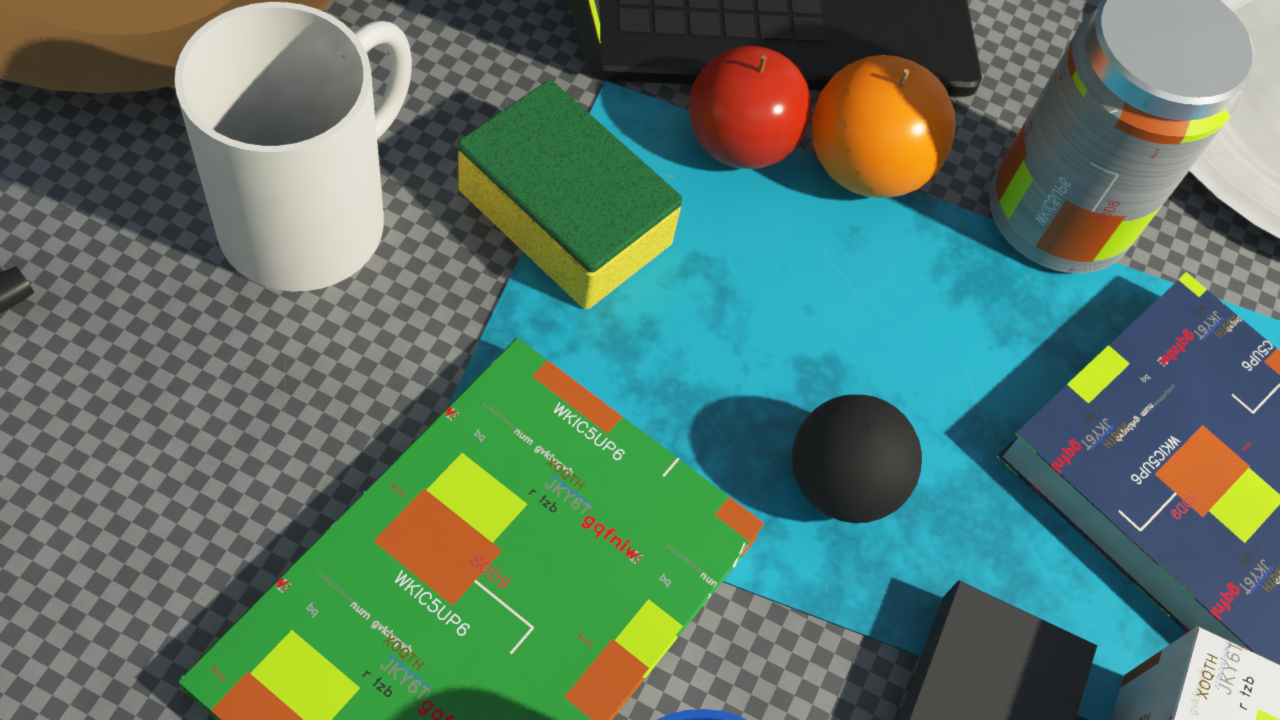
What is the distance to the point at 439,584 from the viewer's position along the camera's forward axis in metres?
0.58

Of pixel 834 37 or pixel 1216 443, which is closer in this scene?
pixel 1216 443

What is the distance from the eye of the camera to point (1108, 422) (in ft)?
2.10

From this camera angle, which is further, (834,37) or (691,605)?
(834,37)

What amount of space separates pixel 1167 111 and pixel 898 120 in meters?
0.12

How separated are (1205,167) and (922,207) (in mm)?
154

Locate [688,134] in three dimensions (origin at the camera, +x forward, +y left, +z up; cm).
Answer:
(72.5, -2.5, 11.7)

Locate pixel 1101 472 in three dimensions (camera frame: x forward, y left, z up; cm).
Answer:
(62.8, -20.8, -5.1)

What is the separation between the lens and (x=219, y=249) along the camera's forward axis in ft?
2.18

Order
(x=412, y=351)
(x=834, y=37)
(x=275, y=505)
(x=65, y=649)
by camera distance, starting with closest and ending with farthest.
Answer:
(x=65, y=649), (x=275, y=505), (x=412, y=351), (x=834, y=37)

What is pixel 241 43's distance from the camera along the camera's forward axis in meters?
0.61

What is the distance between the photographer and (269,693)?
550 mm

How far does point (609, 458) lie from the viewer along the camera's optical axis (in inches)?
24.20

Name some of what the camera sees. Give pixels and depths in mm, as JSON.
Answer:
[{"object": "book", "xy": [489, 571], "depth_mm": 584}, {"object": "sponge", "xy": [568, 193], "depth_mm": 651}]

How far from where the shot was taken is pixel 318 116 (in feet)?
2.17

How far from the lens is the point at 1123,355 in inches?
25.96

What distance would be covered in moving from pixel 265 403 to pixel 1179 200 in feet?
1.58

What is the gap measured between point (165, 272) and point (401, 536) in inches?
7.14
